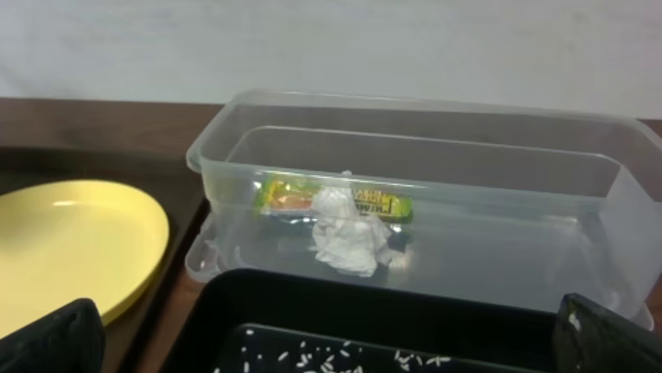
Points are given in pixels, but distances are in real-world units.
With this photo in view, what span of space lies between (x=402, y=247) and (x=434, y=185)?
0.352ft

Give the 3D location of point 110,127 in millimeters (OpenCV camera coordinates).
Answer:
(-267, -71, 544)

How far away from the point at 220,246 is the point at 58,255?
0.130 metres

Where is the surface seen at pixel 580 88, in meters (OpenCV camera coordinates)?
(0.313, -0.123, 0.576)

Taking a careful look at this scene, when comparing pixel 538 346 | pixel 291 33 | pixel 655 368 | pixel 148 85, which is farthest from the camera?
pixel 148 85

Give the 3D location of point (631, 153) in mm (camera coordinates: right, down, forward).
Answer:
(218, -24, 335)

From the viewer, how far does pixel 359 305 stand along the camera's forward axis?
27.9 centimetres

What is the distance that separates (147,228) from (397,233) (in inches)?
7.75

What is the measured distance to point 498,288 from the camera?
33.4 cm

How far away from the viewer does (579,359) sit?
0.089m

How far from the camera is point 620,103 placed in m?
0.586

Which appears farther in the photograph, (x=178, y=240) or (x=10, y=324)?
(x=178, y=240)

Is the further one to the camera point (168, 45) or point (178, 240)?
point (168, 45)

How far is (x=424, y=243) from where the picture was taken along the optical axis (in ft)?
1.202

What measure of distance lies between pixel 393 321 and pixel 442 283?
71 millimetres

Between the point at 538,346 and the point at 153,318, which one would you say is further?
the point at 153,318

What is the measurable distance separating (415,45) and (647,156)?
304mm

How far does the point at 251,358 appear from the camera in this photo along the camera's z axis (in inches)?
10.95

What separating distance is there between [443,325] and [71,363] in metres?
0.225

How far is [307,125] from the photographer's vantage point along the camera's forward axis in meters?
0.379

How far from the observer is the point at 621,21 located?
0.531 meters

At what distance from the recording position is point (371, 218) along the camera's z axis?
0.977 ft

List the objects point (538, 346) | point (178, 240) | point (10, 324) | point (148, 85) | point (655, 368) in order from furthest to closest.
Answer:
point (148, 85) → point (178, 240) → point (10, 324) → point (538, 346) → point (655, 368)
